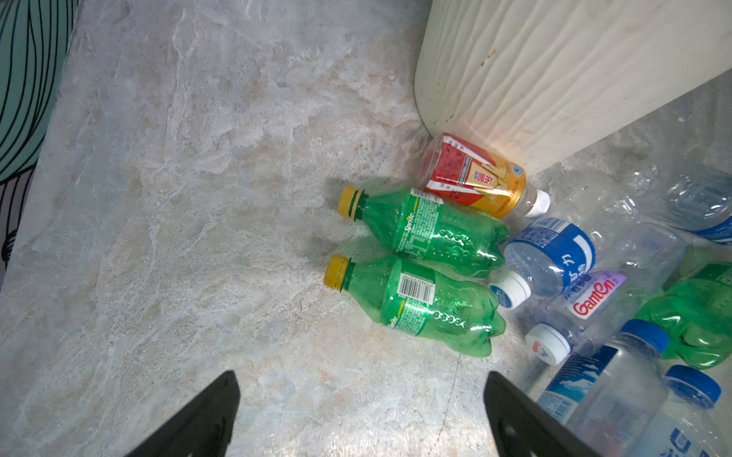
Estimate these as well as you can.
### Please estimate the real-world length of the green bottle at (x=410, y=299), taking its longest visible dimension.
16.0 cm

### How far is the green bottle at (x=410, y=299) from me, looking through this camera?
21.3 cm

